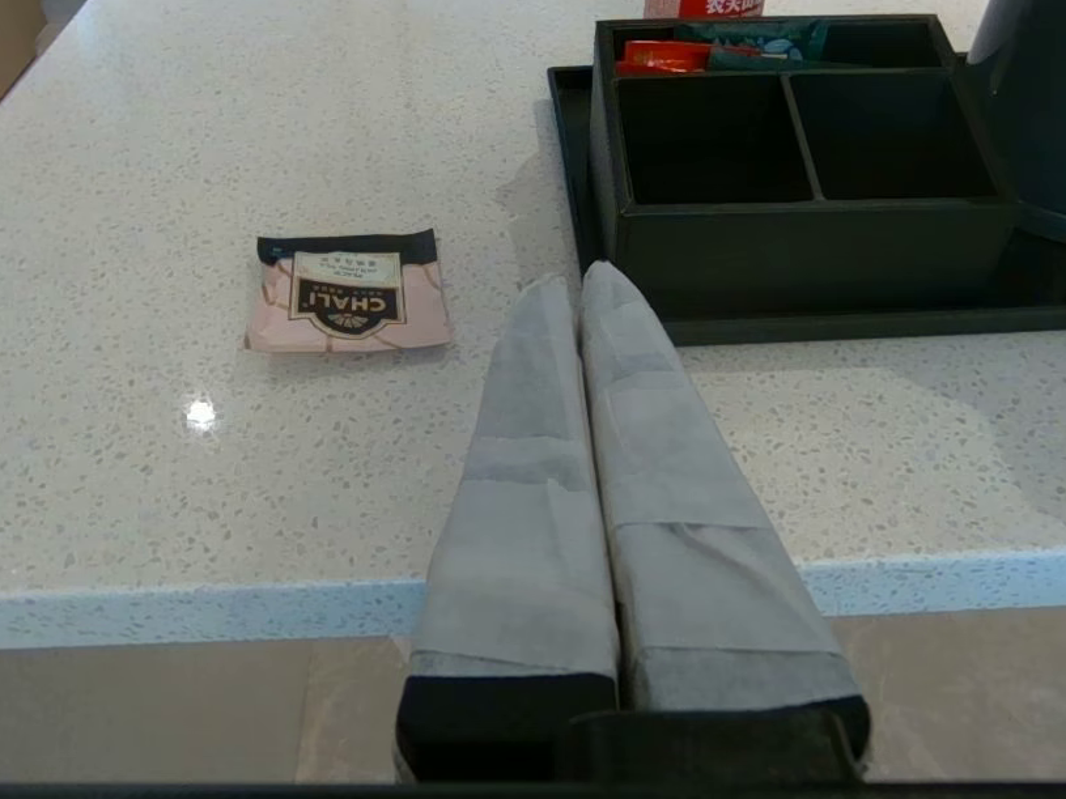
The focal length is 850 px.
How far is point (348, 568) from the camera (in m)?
0.301
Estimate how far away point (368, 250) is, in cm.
42.6
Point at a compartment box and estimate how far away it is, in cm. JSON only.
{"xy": [801, 192], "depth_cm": 35.7}
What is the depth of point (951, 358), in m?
0.366
